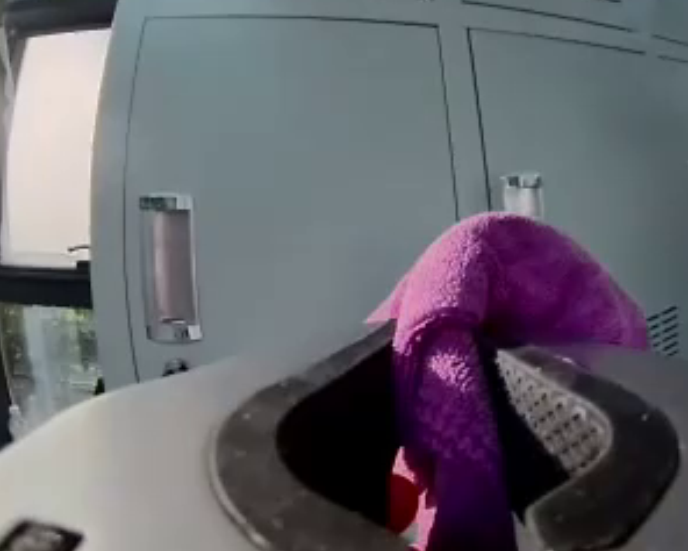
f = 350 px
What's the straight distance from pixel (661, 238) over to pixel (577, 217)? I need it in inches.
5.3

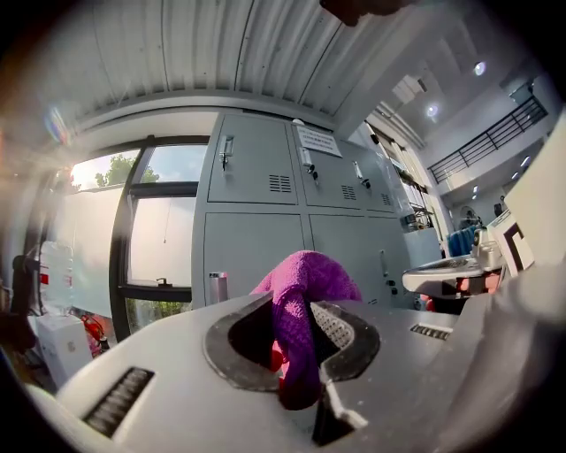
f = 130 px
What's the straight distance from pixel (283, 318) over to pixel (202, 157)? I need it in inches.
58.4

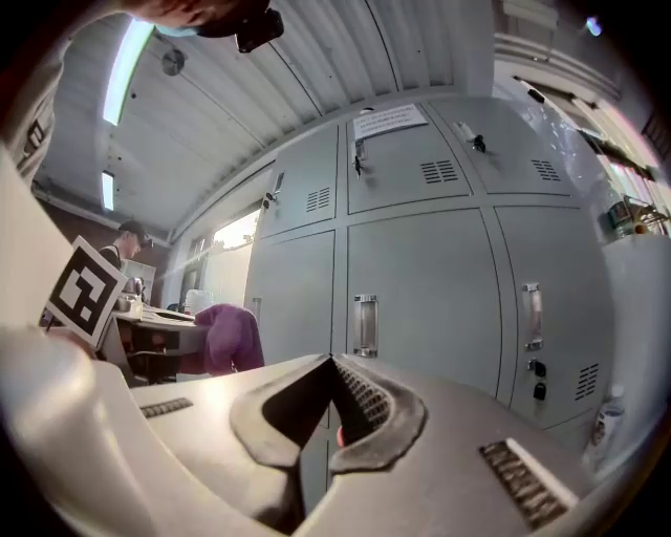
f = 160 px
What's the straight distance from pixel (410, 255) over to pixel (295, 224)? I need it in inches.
11.3

